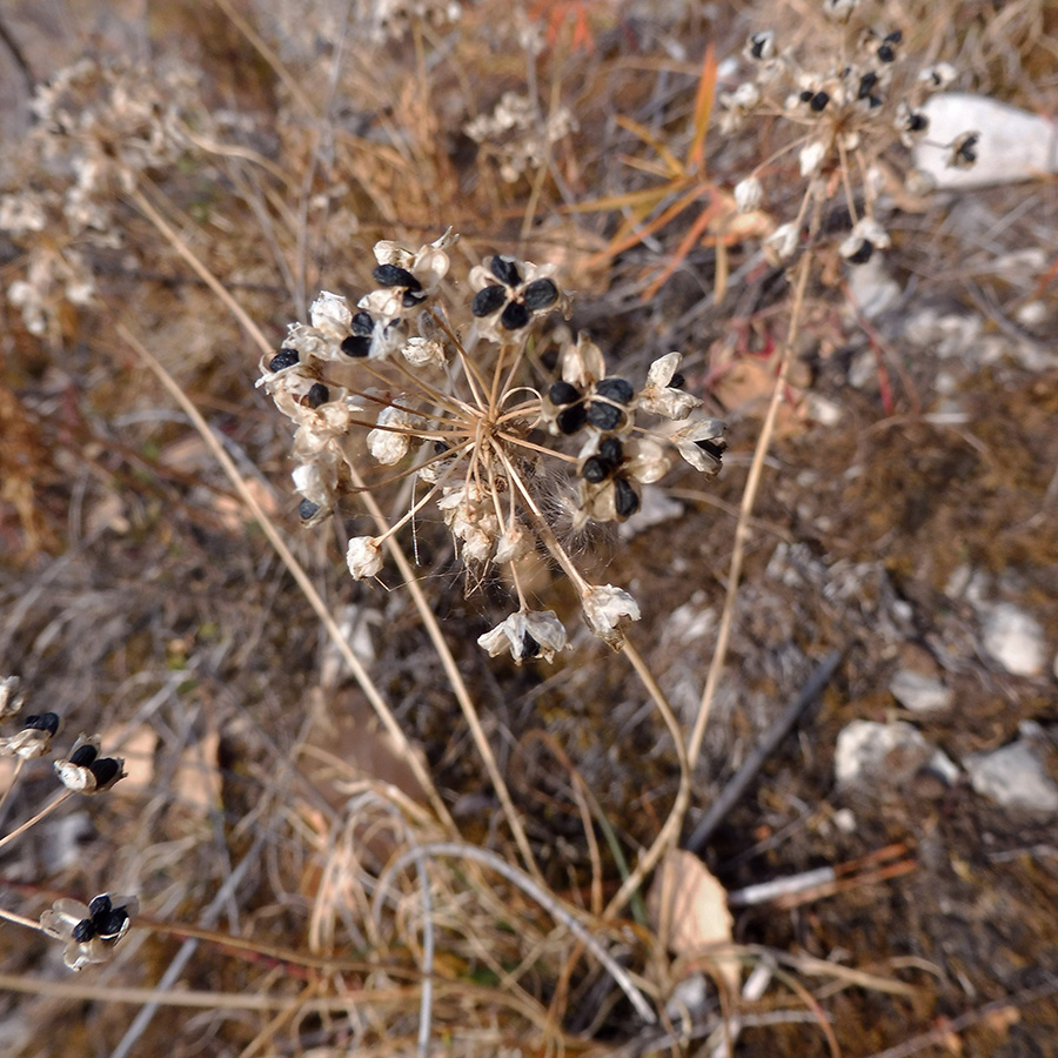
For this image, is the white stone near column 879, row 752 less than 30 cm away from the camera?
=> yes
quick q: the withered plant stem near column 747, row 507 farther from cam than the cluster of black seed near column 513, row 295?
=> yes
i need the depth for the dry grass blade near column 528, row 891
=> Maybe 17.6 cm.
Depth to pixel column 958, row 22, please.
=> Its depth is about 24.7 cm.
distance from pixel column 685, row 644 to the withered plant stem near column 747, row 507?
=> Around 5.4 cm, point to point.
